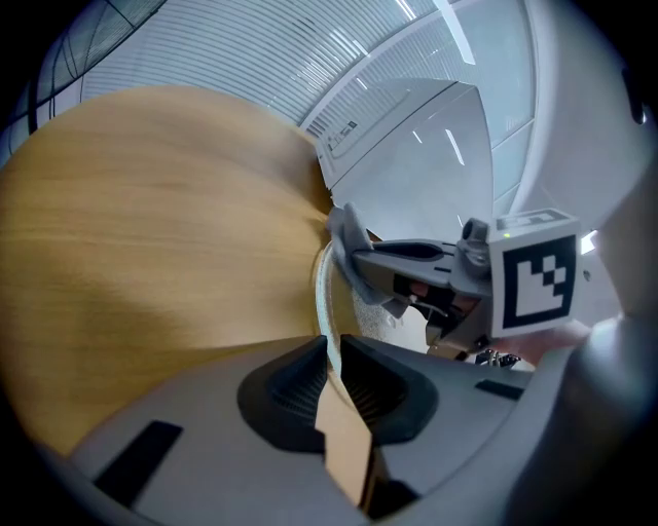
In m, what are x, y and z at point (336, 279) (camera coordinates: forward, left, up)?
(0.158, -0.007, -0.018)

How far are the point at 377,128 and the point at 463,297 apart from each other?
22.5 centimetres

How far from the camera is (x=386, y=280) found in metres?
0.14

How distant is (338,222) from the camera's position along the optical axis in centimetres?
17.9

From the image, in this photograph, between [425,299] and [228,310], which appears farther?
[425,299]

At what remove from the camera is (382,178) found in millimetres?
178

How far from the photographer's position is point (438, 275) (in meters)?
0.11

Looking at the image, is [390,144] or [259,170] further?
[259,170]

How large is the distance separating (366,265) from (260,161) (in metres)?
0.20

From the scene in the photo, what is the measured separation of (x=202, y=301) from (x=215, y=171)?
13.1 cm

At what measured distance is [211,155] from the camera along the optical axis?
0.12m

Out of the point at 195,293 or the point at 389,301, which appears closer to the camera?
the point at 195,293

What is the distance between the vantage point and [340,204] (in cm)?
20.5

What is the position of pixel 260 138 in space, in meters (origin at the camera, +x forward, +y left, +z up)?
(0.220, 0.125, 0.224)

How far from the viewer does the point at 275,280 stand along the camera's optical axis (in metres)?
0.11

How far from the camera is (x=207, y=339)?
64mm

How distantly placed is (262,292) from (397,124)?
9.14 inches

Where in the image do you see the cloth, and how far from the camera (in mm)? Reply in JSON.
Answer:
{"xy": [348, 233], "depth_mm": 171}
